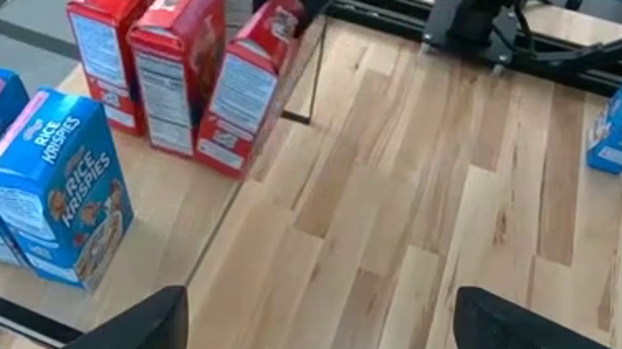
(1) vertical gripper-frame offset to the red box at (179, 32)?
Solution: 5.1 cm up
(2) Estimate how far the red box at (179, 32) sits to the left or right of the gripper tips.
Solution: 7.7 cm left
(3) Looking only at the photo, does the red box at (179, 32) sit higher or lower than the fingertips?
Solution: higher
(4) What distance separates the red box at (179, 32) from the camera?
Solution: roughly 35.3 cm
